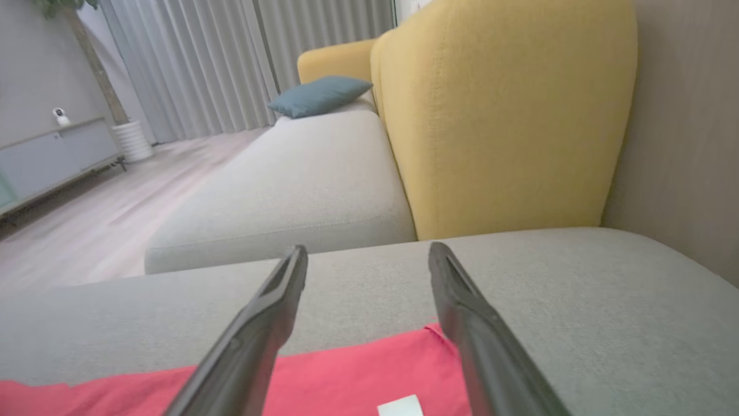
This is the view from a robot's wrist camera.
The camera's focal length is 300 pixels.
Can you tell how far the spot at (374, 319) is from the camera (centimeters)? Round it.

28 centimeters

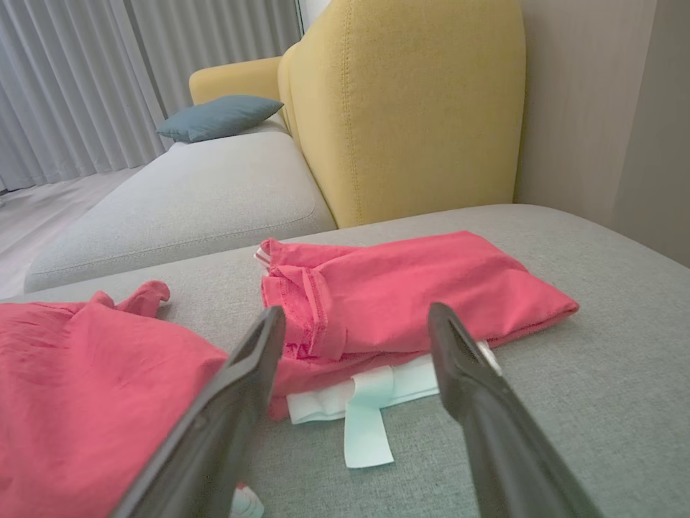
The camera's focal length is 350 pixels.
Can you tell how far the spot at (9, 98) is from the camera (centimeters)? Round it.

307 centimeters

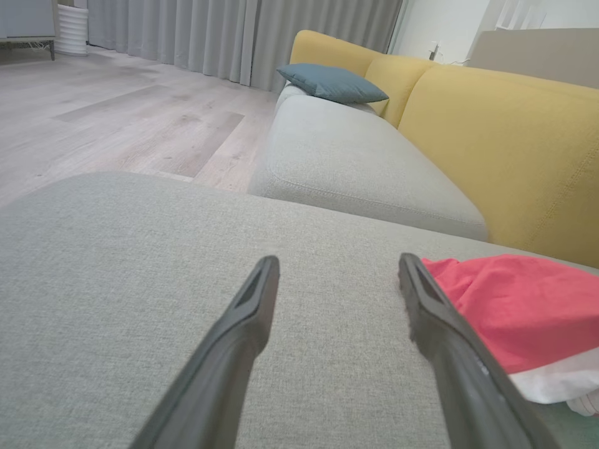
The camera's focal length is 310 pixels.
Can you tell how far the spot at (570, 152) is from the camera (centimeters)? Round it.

55 centimeters

